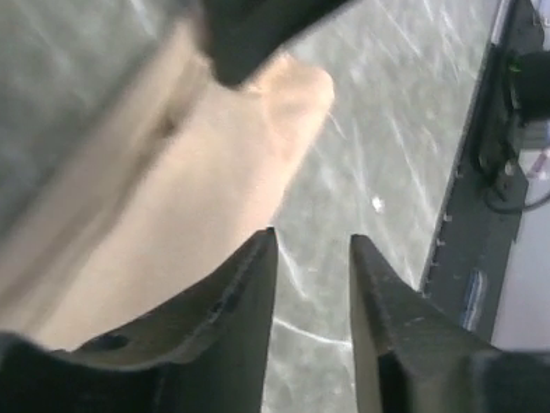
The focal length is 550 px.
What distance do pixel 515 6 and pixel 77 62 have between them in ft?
1.357

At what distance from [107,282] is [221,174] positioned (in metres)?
0.065

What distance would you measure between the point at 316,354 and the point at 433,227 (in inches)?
5.48

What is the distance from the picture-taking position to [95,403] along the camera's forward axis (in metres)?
0.050

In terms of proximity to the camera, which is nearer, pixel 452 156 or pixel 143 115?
pixel 143 115

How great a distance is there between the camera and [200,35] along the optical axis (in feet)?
0.786

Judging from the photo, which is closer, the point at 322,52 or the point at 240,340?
the point at 240,340

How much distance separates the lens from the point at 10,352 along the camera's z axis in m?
0.038

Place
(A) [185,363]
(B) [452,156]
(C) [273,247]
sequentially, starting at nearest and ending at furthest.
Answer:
(A) [185,363], (C) [273,247], (B) [452,156]

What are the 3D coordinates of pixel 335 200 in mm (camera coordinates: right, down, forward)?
(35, -3, 310)

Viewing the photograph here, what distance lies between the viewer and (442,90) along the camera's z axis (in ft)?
1.291

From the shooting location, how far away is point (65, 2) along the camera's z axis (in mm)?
204

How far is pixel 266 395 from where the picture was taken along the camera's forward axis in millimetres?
276

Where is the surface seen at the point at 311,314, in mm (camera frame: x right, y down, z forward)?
(20, 58, 297)

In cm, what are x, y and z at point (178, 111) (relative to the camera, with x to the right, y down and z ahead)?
(-3.9, -3.9, 22.9)

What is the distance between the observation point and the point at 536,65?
43.2 centimetres

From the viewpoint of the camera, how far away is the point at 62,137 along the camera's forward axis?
0.205 meters

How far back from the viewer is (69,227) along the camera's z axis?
207mm

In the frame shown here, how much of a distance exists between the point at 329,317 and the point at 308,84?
0.131 metres

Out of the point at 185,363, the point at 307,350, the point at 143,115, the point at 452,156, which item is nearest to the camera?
the point at 185,363

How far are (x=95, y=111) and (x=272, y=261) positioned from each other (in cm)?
11.1

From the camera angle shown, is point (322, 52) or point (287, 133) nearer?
point (287, 133)

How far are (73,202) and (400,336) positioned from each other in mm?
160
